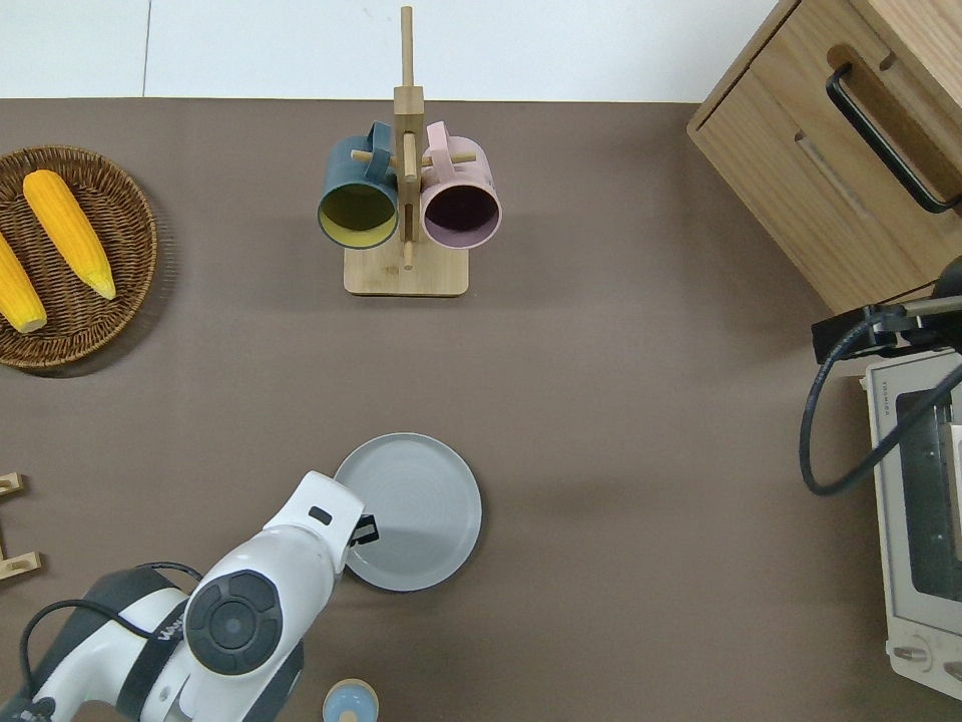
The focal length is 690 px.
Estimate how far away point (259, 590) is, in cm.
49.3
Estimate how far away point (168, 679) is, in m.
0.519
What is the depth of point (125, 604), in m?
0.539
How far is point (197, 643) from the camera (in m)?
0.483
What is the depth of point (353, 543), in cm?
73.1
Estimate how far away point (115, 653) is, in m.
0.520
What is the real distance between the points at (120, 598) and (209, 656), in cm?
10.9
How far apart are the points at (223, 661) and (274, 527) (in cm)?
14.9
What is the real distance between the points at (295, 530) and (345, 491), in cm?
5.9
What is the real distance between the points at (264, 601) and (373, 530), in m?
0.267
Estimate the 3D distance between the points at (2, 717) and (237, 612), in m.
0.161
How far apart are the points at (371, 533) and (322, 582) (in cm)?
16.4
